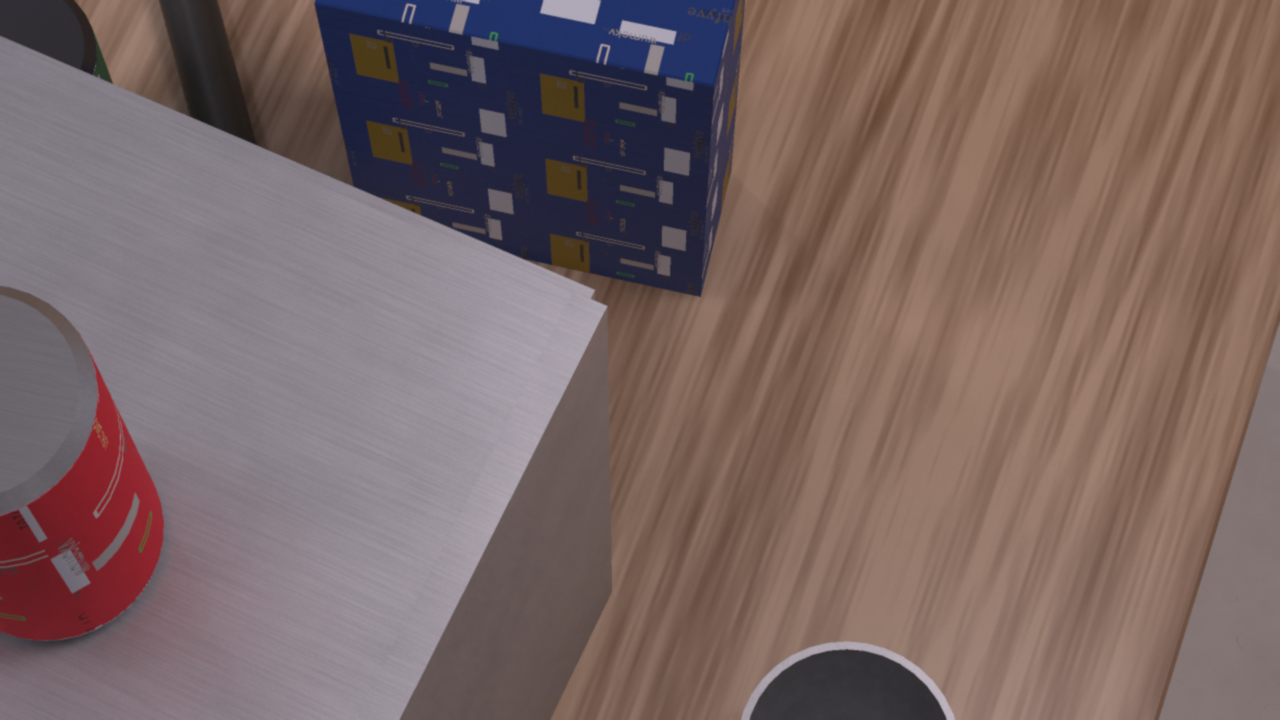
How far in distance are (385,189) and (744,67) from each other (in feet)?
0.58

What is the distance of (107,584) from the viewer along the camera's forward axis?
804 mm

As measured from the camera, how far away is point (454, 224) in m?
1.19

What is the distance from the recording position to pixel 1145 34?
1252 mm

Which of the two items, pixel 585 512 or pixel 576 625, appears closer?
pixel 585 512

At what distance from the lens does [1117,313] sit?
1.20 meters

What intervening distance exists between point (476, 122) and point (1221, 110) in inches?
13.86

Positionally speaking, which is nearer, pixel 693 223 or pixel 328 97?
pixel 693 223

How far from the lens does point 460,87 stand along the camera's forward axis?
42.06 inches

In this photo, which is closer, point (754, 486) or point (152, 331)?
point (152, 331)

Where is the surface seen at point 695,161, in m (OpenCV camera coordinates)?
(0.021, -0.076, 1.081)

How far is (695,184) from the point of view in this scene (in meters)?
1.10

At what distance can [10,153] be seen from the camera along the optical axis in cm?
88.9

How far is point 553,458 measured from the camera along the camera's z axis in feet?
2.92

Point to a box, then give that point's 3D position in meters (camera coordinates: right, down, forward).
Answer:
(547, 123), at (-0.036, -0.091, 1.080)

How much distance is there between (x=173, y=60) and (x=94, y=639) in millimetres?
469

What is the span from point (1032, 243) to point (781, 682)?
255 millimetres

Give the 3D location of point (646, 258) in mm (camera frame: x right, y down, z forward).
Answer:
(3, -43, 1179)
